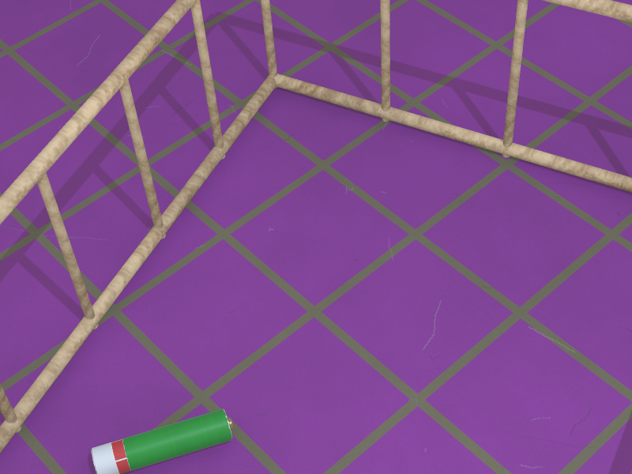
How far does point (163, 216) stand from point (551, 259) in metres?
0.14

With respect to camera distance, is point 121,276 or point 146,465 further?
point 121,276

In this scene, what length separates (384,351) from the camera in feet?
1.25

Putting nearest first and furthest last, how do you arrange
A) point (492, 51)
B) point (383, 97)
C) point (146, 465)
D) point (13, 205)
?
point (13, 205), point (146, 465), point (383, 97), point (492, 51)

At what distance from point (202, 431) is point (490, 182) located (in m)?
0.15

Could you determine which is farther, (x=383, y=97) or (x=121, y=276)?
(x=383, y=97)

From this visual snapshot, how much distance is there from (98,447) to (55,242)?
0.10m

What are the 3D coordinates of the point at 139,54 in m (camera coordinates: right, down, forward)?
(-0.058, -0.060, 0.364)

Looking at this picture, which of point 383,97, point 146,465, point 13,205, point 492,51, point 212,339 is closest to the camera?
point 13,205

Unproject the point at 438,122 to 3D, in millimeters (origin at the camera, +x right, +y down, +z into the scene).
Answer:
(49, -46, 445)

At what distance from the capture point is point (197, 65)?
48.5cm

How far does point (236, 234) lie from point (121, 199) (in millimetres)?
51

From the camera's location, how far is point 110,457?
13.76 inches

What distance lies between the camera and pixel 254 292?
0.40m

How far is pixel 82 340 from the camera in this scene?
0.39m

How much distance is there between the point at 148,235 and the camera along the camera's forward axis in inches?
16.32

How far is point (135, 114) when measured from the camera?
0.37 meters

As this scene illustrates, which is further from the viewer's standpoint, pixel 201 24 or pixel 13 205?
pixel 201 24

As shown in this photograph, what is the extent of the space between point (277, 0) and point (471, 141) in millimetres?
128

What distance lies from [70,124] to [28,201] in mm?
104

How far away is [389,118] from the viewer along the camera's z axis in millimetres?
453

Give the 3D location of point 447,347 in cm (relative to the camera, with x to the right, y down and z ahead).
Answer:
(4.5, 3.8, 38.2)

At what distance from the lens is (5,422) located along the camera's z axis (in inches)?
14.36
